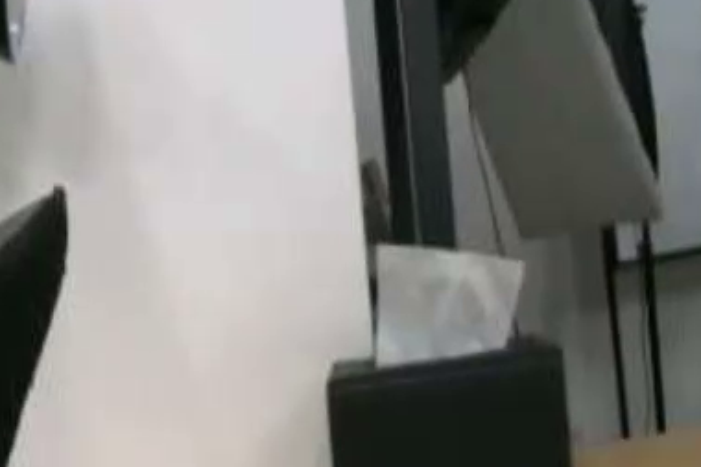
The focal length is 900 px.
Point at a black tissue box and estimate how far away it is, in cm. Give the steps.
Location: (467, 432)
Edge pixels: (332, 446), (566, 416)
Apparent size = √((566 - 332)² + (446 - 416)²) = 236 px
True size ≈ 19.4 cm
Distance = focal length · true size / apparent size = 900 · 19.4 / 236 = 74.0 cm
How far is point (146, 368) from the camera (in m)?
0.916
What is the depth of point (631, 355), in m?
3.009
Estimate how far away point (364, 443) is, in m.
0.741
